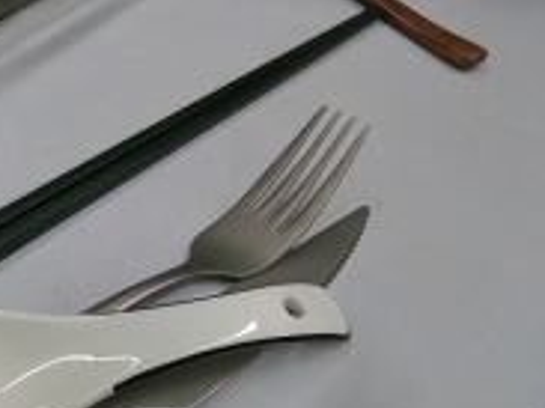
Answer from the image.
The spot at pixel x=1, y=186 vs the white spoon at x=114, y=349: is the first one farther from the camera? -> yes
Which one is less deep in the scene, the spot at pixel x=427, y=120 or the spot at pixel x=296, y=251? -> the spot at pixel x=296, y=251
what is distance of the spot at pixel x=379, y=105 to the camera
(Unit: millimetres) -> roughly 260 millimeters
Depth of the spot at pixel x=141, y=120 from the viewer in millimetres? -> roughly 223 millimeters
How far away from the viewer does the spot at pixel x=58, y=34 sit in millimetres? -> roughly 251 millimeters
Report the point-to-point distance between the spot at pixel x=1, y=186 and the white spoon at x=114, y=349. (Unit: millimetres) -> roughly 80 millimeters
camera to the spot at pixel x=311, y=346 distance pls
(Unit: millimetres) -> roughly 168 millimeters
Estimate how far the spot at pixel x=58, y=34 lies from the spot at pixel x=296, y=251 in the physical scene. (Unit: millimetres) -> roughly 136 millimeters
